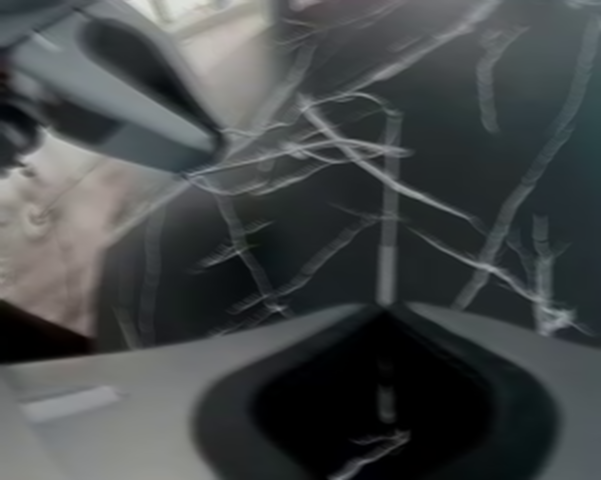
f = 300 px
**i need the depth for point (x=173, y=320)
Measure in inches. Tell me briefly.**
About 7.1 inches from the camera.

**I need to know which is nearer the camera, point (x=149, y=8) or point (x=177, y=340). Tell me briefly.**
That's point (x=177, y=340).

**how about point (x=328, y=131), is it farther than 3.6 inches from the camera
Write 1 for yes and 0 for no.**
1

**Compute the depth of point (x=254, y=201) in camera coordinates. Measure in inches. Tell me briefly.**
8.0 inches.

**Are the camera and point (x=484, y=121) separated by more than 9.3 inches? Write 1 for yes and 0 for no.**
0

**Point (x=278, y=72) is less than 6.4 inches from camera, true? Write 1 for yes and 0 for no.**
0

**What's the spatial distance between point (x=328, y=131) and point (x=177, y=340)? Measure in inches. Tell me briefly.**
Around 6.7 inches.

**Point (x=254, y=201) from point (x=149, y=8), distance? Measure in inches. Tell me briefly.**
Looks like 123.6 inches.

